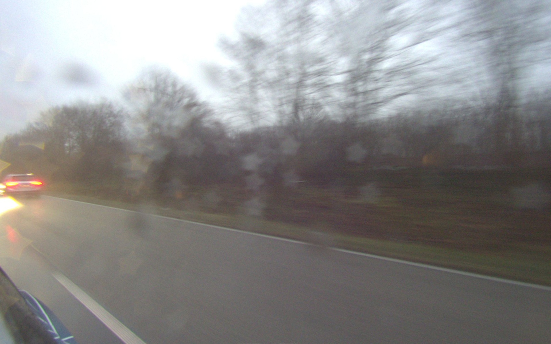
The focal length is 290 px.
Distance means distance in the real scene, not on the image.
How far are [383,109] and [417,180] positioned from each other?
9.37 ft

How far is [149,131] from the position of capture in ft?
87.9

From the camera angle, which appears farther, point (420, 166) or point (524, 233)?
point (420, 166)

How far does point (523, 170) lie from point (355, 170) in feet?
15.2

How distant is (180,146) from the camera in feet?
61.0

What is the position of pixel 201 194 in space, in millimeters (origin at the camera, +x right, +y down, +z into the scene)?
(-3591, 1179, 14832)

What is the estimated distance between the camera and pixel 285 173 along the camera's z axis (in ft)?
44.0

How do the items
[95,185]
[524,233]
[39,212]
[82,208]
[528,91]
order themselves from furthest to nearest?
[95,185], [82,208], [39,212], [528,91], [524,233]

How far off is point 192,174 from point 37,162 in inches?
1732

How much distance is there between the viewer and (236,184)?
14.7 metres

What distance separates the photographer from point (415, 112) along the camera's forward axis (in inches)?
406

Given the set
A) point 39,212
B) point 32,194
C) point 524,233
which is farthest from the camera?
point 32,194

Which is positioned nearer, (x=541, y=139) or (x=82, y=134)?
(x=541, y=139)

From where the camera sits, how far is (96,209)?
12998mm

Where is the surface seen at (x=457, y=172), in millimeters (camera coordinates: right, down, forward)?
(5709, 54, 8794)

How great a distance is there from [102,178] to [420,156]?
26890 mm

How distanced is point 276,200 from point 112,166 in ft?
63.7

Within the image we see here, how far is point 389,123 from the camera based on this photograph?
10.1 meters

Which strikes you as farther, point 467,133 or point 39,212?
point 39,212

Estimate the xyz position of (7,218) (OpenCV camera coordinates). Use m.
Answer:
(-9.68, 1.68, 10.50)

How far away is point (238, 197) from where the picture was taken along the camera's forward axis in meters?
13.1

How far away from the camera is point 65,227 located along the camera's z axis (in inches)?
326

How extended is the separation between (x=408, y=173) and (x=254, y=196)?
618 centimetres
